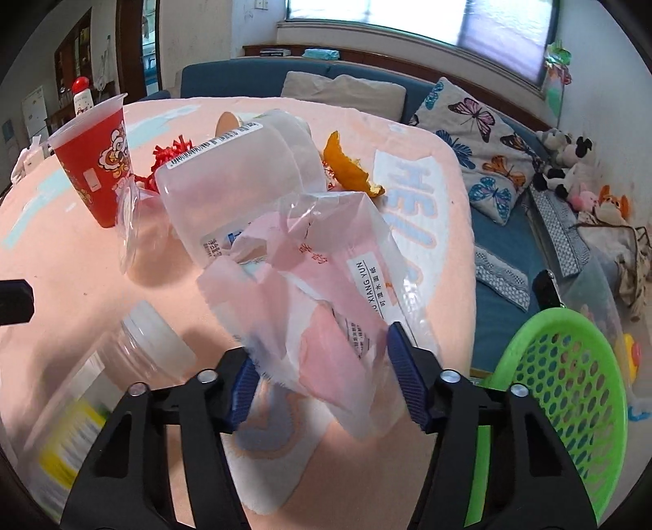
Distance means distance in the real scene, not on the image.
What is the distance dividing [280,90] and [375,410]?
136.0 centimetres

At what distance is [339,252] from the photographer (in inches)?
5.16

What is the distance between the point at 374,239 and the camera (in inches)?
5.65

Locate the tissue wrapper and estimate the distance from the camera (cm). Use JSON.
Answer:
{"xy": [326, 285], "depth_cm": 11.4}

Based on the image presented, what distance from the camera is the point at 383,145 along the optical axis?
332 millimetres

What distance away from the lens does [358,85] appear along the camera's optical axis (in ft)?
2.918

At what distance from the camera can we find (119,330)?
120 mm

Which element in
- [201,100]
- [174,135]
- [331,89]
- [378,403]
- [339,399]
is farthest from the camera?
[331,89]

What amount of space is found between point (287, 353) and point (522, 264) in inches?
34.49

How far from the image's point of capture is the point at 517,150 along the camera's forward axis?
0.764 m

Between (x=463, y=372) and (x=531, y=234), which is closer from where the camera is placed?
(x=463, y=372)

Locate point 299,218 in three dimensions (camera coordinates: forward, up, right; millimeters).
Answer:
(125, 22, -15)

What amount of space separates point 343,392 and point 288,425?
4.1 centimetres

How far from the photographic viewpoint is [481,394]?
0.064 meters

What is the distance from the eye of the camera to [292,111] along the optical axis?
397 mm

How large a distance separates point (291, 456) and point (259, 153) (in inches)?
6.45

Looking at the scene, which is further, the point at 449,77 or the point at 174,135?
the point at 449,77

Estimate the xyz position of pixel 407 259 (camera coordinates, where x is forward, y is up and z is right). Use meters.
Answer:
(0.190, 0.003, 0.062)
